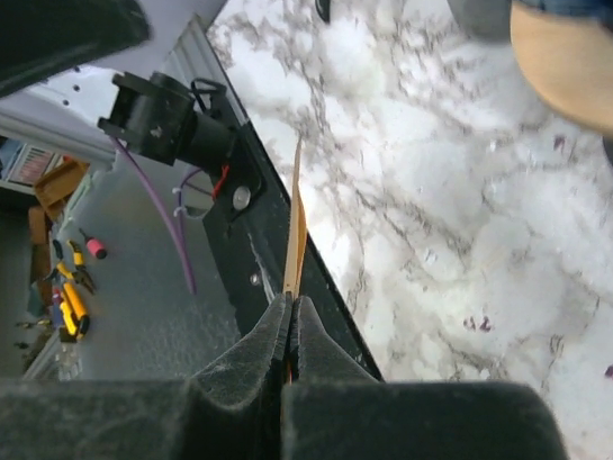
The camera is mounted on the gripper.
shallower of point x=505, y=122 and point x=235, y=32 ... Point x=505, y=122
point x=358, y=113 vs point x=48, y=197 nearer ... Point x=358, y=113
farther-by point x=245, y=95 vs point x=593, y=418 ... 32.3 centimetres
